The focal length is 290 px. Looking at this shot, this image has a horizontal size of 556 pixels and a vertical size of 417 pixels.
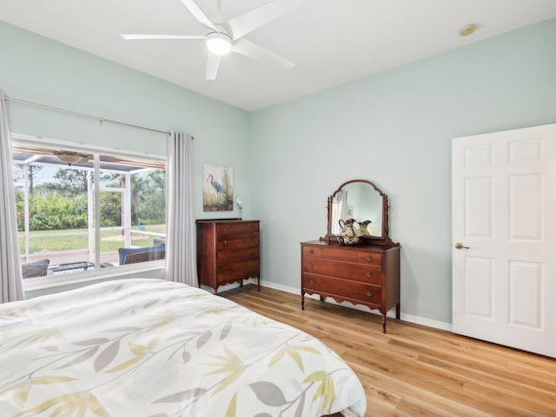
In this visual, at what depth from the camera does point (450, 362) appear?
2.34 metres

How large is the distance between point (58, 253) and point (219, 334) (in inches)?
103

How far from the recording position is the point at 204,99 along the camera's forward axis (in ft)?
13.8

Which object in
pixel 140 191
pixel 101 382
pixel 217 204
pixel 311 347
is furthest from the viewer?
pixel 217 204

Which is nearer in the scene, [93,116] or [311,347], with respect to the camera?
[311,347]

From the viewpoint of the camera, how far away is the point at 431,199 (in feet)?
10.1

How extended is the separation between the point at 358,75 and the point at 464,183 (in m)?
1.79

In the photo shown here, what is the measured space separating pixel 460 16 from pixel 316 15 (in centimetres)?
124

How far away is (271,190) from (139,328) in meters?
3.37

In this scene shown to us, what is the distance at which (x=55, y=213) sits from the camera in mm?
3020

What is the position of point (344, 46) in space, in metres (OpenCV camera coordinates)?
(0.68, -1.64, 2.90)

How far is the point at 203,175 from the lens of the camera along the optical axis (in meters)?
4.22

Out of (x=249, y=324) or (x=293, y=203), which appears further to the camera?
(x=293, y=203)

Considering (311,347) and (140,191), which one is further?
(140,191)

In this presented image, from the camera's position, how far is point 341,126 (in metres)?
3.78

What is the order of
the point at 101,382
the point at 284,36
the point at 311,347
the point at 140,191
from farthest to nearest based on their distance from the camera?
the point at 140,191 > the point at 284,36 > the point at 311,347 > the point at 101,382

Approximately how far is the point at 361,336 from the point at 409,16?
2978mm

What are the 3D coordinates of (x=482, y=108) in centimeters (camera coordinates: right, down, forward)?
(200, -98, 277)

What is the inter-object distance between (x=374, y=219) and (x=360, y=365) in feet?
5.54

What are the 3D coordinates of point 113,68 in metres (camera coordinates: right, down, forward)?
(-1.85, -1.58, 3.30)

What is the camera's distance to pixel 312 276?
3502 mm

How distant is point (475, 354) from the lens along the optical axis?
2.47 m

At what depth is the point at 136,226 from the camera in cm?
363
